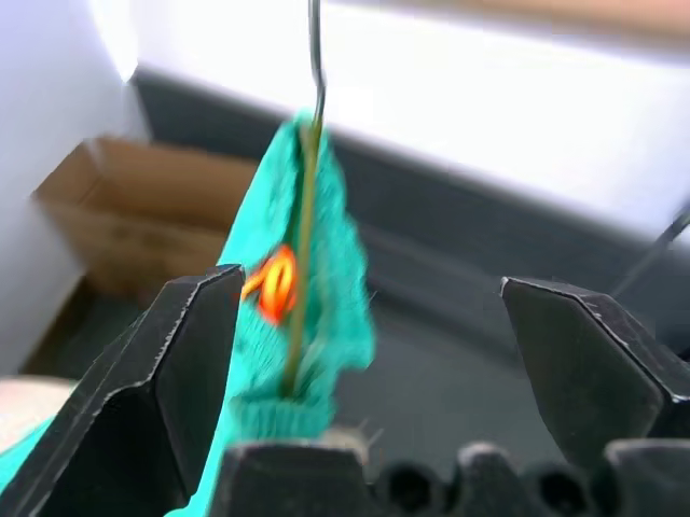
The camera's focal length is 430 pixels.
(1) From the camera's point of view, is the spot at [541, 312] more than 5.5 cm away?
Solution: yes
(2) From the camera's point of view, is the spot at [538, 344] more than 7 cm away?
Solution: yes
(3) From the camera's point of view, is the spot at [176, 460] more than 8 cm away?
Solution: no
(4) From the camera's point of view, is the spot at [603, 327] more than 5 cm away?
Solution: yes
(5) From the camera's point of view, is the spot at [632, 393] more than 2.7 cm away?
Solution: yes
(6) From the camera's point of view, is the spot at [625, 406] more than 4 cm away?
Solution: yes
